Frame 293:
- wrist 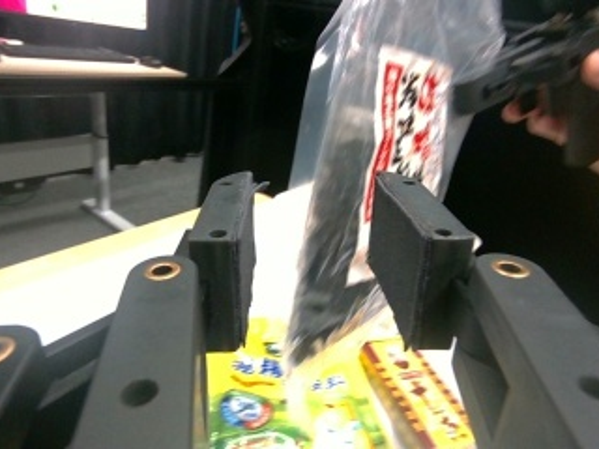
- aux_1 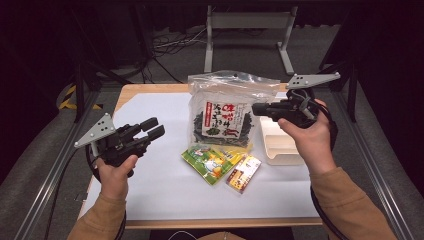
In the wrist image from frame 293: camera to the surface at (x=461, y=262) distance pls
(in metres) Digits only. 0.08
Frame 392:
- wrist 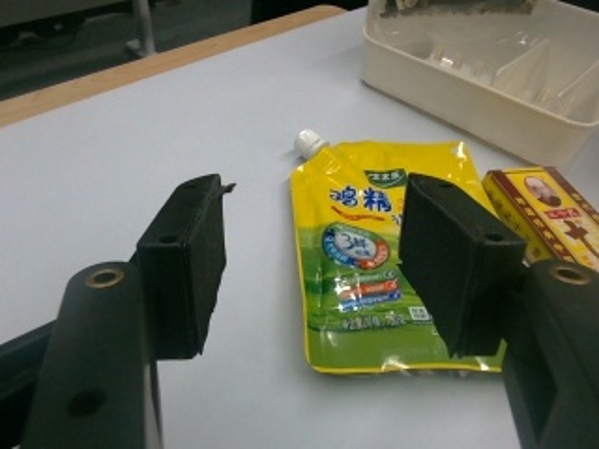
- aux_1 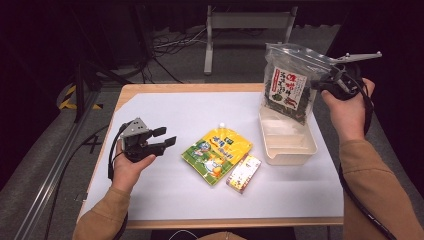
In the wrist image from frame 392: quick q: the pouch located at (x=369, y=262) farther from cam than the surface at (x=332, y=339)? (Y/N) Y
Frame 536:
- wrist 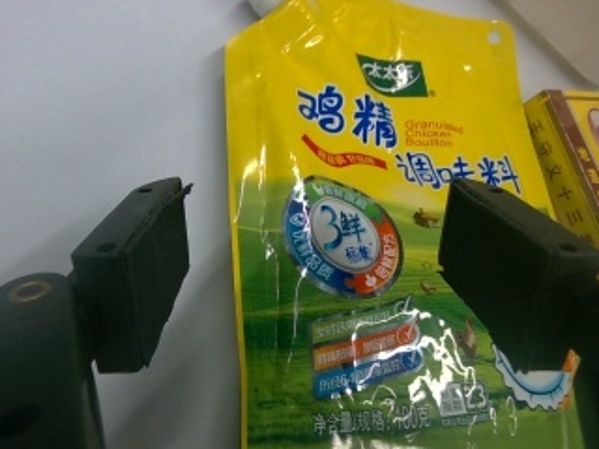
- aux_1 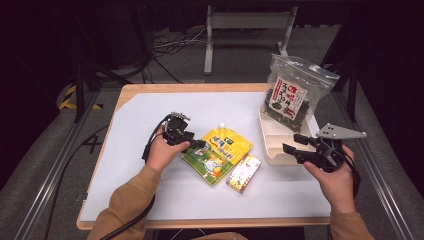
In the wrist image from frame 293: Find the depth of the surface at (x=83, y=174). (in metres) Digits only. 2.36
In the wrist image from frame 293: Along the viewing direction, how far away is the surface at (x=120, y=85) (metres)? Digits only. 1.19
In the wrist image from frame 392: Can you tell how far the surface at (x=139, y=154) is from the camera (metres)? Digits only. 0.32
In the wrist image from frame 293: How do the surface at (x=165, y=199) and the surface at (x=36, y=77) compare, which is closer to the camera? surface at (x=36, y=77)
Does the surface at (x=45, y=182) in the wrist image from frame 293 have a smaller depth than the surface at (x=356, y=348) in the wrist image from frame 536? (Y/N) N
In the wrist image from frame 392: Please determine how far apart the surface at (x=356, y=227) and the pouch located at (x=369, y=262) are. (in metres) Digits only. 0.04
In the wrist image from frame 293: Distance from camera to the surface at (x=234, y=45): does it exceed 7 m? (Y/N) N
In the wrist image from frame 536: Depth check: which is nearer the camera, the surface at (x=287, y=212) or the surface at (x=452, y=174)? surface at (x=287, y=212)
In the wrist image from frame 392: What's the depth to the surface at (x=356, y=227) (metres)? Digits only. 0.27
